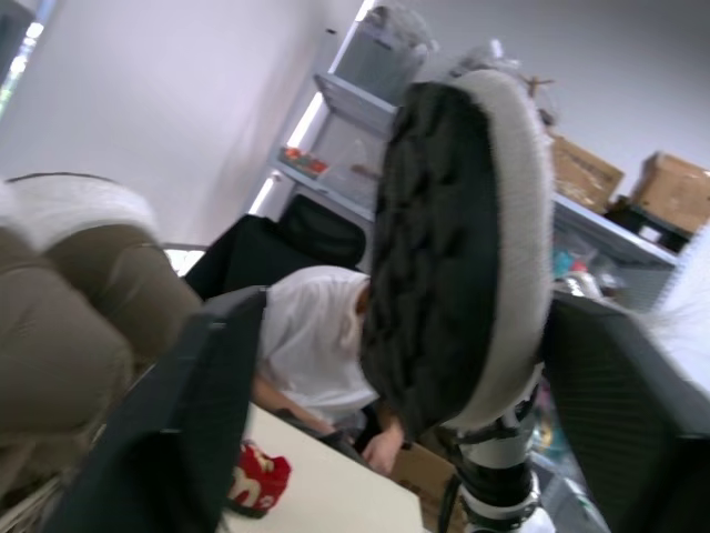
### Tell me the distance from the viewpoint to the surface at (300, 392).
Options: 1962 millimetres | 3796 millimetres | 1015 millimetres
1015 millimetres

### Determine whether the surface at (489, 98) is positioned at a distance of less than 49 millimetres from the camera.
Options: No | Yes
No

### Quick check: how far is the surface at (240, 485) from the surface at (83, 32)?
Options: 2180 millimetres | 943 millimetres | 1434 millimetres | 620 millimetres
943 millimetres

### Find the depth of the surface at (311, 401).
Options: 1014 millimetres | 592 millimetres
1014 millimetres

